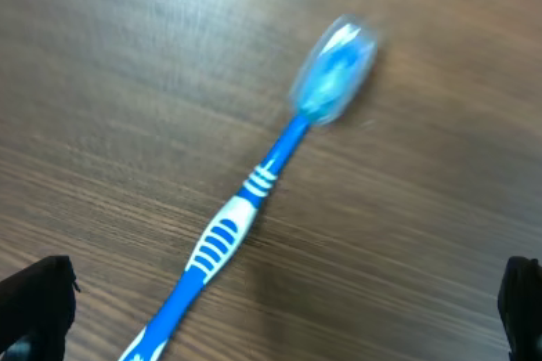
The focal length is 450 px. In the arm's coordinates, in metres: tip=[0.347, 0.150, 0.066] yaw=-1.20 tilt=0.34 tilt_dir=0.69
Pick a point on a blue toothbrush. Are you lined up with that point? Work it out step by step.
Blue toothbrush: at (333, 72)
Going straight down, the gripper lands at: (310, 180)
Error right in the image: about 0.009 m
Error up in the image: about 0.043 m
Image right, in the arm's axes = (cos(yaw), sin(yaw)) = (cos(-1.20), sin(-1.20)) = (0.362, -0.932)
Image up, in the arm's axes = (-sin(yaw), cos(yaw)) = (0.932, 0.362)
Move = error right * image right + error up * image up = 0.009 * (0.362, -0.932) + 0.043 * (0.932, 0.362) = (0.043, 0.007) m
Goal = tip + move = (0.347, 0.150) + (0.043, 0.007) = (0.390, 0.157) m
Length of the move = sqrt(0.043^2 + 0.007^2) = 0.044 m
Lined up (within 0.02 m)? 0.044 >= 0.02, so no
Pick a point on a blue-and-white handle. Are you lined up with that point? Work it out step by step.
Blue-and-white handle: at (228, 227)
Going straight down, the gripper lands at: (310, 180)
Error right in the image: about -0.028 m
Error up in the image: about -0.015 m
Image right, in the arm's axes = (cos(yaw), sin(yaw)) = (cos(-1.20), sin(-1.20)) = (0.362, -0.932)
Image up, in the arm's axes = (-sin(yaw), cos(yaw)) = (0.932, 0.362)
Move = error right * image right + error up * image up = -0.028 * (0.362, -0.932) + (-0.015) * (0.932, 0.362) = (-0.024, 0.021) m
Goal = tip + move = (0.347, 0.150) + (-0.024, 0.021) = (0.323, 0.171) m
Length of the move = sqrt((-0.024)^2 + 0.021^2) = 0.032 m
Lined up (within 0.02 m)? 0.032 >= 0.02, so no
